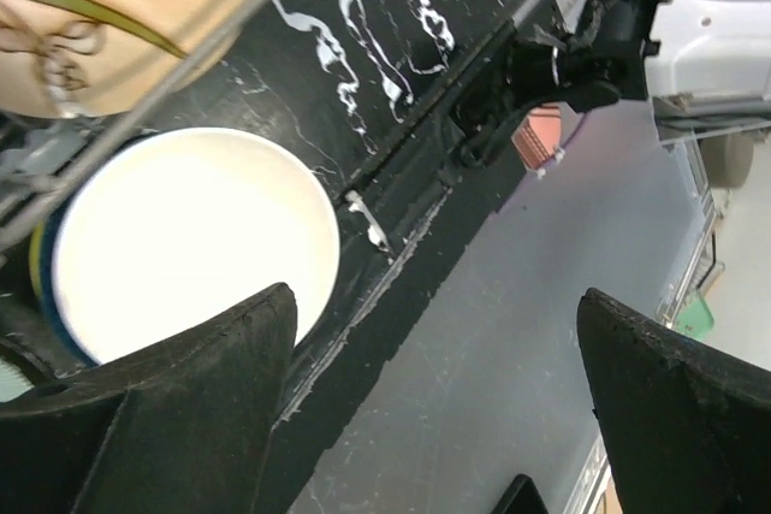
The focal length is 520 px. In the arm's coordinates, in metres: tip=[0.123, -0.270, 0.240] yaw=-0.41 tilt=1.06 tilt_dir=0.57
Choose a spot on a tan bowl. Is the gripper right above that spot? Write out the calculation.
Tan bowl: pixel (78, 13)
Spot straight below the gripper: (244, 255)
Offset right in the image ~ -0.067 m
Offset up in the image ~ 0.082 m
Image right, in the arm's axes = (cos(yaw), sin(yaw)) = (cos(-0.41), sin(-0.41)) = (0.917, -0.399)
Image up, in the arm's axes = (-sin(yaw), cos(yaw)) = (0.399, 0.917)
Move = offset right * image right + offset up * image up = -0.067 * (0.917, -0.399) + 0.082 * (0.399, 0.917) = (-0.029, 0.102) m
New position = tip + move = (0.123, -0.270) + (-0.029, 0.102) = (0.094, -0.168) m
Distance to move = sqrt((-0.029)**2 + 0.102**2) = 0.106 m
Lined up (within 0.02 m)? 0.106 >= 0.02, so no
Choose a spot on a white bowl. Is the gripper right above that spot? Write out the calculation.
White bowl: pixel (199, 222)
Spot straight below the gripper: (244, 255)
Offset right in the image ~ -0.019 m
Offset up in the image ~ 0.016 m
Image right, in the arm's axes = (cos(yaw), sin(yaw)) = (cos(-0.41), sin(-0.41)) = (0.917, -0.399)
Image up, in the arm's axes = (-sin(yaw), cos(yaw)) = (0.399, 0.917)
Move = offset right * image right + offset up * image up = -0.019 * (0.917, -0.399) + 0.016 * (0.399, 0.917) = (-0.011, 0.022) m
New position = tip + move = (0.123, -0.270) + (-0.011, 0.022) = (0.112, -0.248) m
Distance to move = sqrt((-0.011)**2 + 0.022**2) = 0.025 m
Lined up (within 0.02 m)? 0.025 >= 0.02, so no
